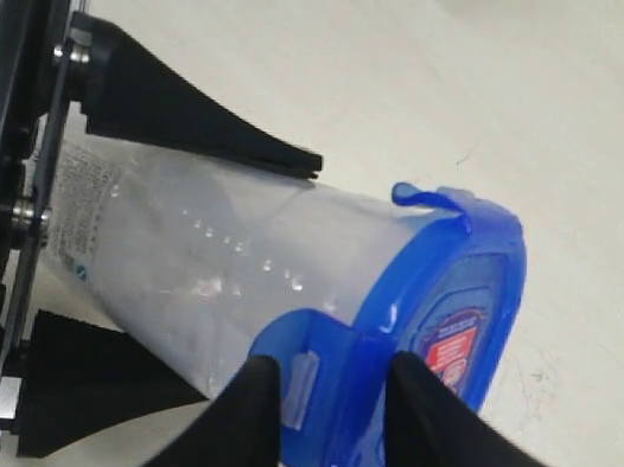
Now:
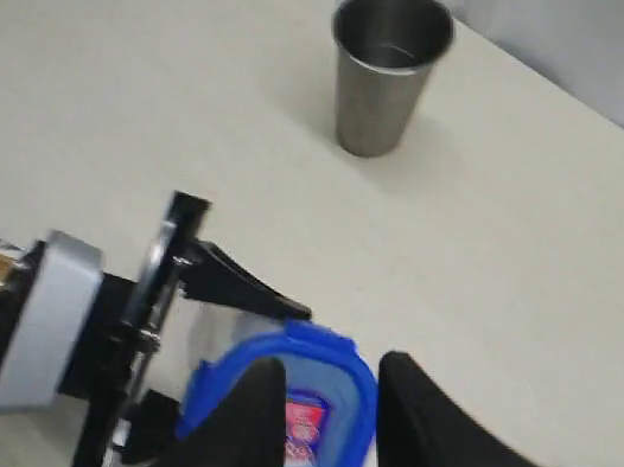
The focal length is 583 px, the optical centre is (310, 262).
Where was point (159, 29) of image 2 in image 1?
out of view
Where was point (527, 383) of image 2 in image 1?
out of view
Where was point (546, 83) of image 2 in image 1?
out of view
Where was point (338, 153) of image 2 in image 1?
out of view
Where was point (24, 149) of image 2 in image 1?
out of view
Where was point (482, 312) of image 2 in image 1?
out of view
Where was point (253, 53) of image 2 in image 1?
out of view
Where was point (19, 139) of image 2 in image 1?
out of view
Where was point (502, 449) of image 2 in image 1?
on the gripper
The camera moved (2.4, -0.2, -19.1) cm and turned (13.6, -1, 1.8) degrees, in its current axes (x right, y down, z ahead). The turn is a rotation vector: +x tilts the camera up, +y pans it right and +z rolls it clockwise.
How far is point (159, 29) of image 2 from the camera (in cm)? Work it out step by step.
Same point in image 1: out of view, so can't triangulate
Depth by eye ≈ 58.5 cm
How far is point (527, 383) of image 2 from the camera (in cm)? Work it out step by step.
Same point in image 1: out of view, so can't triangulate
Depth by eye ≈ 44.3 cm
